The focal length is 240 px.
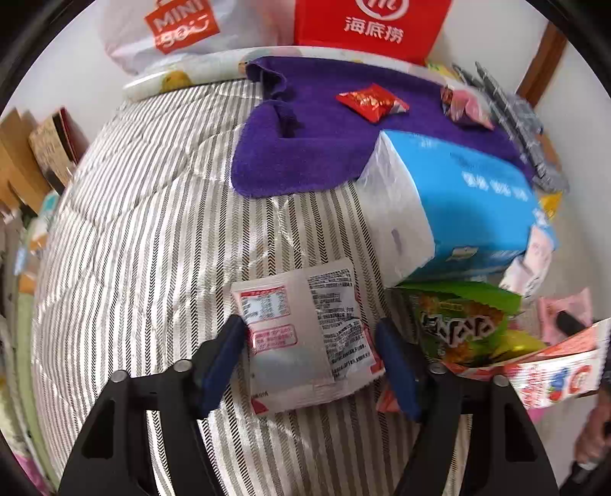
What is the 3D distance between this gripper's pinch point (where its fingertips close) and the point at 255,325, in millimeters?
34

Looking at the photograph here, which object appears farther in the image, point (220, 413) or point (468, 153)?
point (468, 153)

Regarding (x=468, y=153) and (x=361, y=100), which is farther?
(x=361, y=100)

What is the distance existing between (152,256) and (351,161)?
0.485 feet

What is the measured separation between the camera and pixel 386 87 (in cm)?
25.7

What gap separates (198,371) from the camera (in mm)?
71

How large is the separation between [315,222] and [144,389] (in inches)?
5.28

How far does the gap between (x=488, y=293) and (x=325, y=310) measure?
0.080 meters

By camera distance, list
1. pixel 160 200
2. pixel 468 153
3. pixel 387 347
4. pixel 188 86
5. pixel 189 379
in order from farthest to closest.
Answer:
pixel 188 86 → pixel 160 200 → pixel 468 153 → pixel 387 347 → pixel 189 379

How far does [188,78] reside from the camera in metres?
0.208

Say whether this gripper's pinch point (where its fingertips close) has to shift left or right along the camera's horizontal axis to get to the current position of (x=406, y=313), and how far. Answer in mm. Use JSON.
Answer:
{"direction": "right", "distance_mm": 59}

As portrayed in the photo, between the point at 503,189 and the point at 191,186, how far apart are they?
225mm

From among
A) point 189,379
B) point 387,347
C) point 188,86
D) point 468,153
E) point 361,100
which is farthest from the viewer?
point 188,86

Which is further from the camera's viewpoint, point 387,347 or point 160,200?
point 160,200

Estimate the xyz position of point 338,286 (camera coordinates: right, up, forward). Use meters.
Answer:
(0.015, -0.014, 0.127)

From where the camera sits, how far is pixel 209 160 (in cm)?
17.1

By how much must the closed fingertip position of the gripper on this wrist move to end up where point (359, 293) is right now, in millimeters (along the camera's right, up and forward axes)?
(29, 15, 5)

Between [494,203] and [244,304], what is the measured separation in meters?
0.153

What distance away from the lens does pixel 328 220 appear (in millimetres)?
155

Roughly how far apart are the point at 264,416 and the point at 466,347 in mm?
109

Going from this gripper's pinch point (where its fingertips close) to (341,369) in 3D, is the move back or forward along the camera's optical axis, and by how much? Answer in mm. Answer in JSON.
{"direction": "back", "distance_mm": 24}

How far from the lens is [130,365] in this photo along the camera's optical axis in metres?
0.098

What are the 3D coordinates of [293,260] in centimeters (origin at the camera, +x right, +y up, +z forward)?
(-1.0, 0.0, 14.1)

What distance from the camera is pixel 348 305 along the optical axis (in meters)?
0.122

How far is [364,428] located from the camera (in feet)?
0.334

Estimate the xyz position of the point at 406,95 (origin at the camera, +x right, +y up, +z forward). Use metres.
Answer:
(0.141, 0.242, 0.260)

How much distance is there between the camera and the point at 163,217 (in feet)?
0.469
